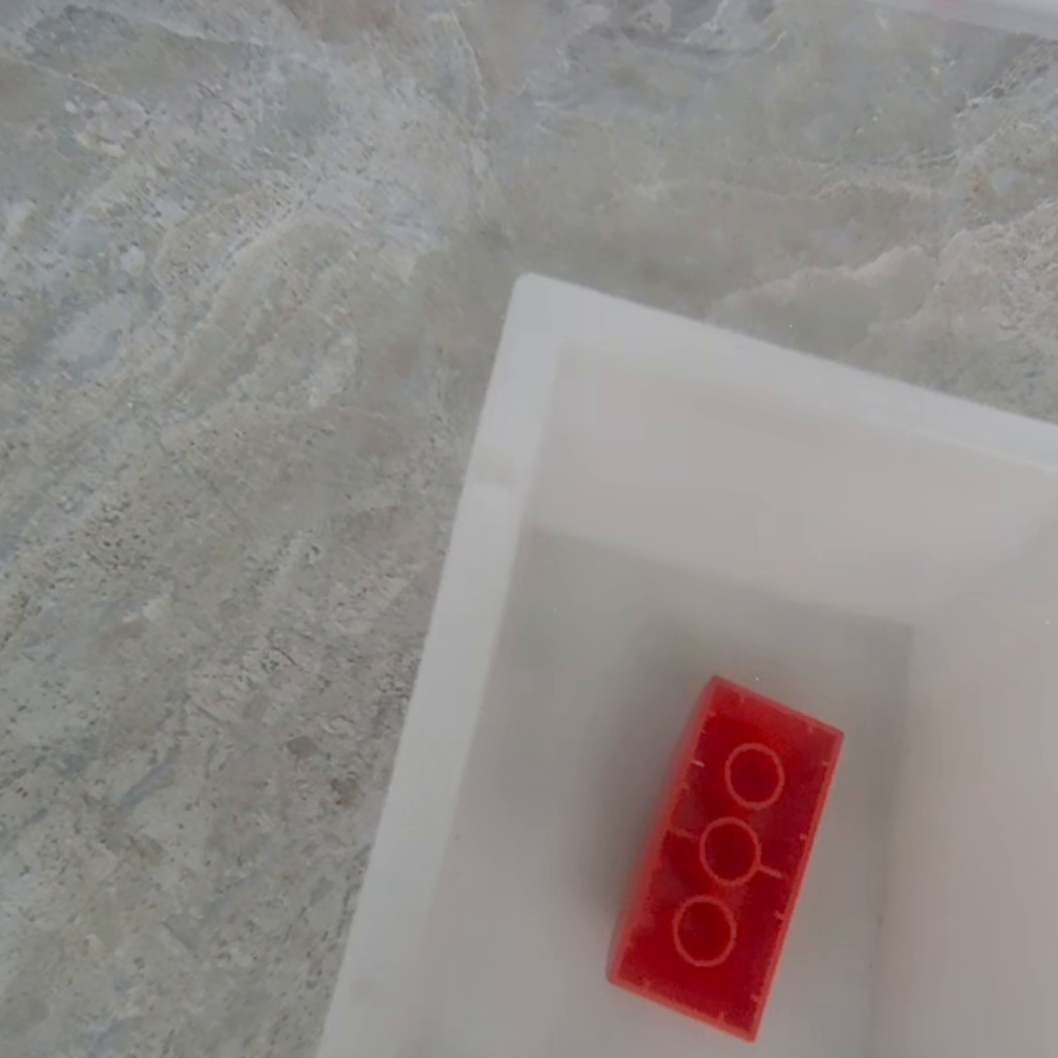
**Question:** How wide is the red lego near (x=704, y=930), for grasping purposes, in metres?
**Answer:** 0.033

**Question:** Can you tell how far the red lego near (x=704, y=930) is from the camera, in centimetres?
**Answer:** 19.5

